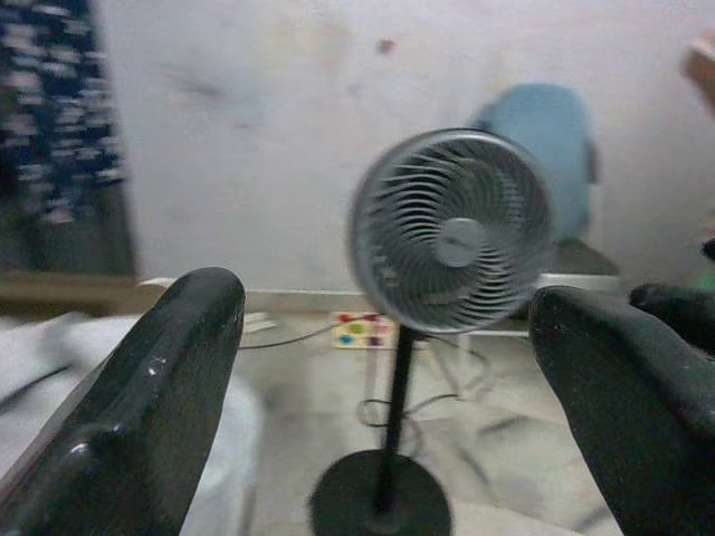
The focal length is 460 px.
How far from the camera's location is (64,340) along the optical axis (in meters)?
0.236

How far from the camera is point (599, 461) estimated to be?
0.078 metres

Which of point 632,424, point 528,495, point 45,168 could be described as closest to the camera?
point 632,424

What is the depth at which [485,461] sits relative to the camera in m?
1.091

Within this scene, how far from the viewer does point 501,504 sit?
0.988 meters

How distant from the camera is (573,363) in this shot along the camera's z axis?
0.282 feet

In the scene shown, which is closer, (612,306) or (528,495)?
(612,306)

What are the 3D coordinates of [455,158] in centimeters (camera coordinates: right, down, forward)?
(11.7, -13.4, 54.7)

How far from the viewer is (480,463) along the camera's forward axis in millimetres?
1083

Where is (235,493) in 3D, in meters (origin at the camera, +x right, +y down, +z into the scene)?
(-0.075, 0.136, 0.275)

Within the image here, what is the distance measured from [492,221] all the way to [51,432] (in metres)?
0.576

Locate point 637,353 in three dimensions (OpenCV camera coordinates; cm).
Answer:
(4.2, 1.3, 6.9)

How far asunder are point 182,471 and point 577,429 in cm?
7.1

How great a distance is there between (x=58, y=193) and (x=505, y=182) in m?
0.778

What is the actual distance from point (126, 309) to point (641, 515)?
0.334 metres

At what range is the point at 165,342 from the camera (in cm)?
6.7

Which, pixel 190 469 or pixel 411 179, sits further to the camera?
pixel 411 179

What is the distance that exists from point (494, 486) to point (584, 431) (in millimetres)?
1087

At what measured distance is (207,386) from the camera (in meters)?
0.078

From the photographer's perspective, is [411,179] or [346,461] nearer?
[411,179]

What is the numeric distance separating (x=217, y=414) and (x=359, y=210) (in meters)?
0.476

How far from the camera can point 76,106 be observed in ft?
3.044

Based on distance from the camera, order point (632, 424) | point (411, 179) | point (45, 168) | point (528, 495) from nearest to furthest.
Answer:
point (632, 424) < point (411, 179) < point (45, 168) < point (528, 495)
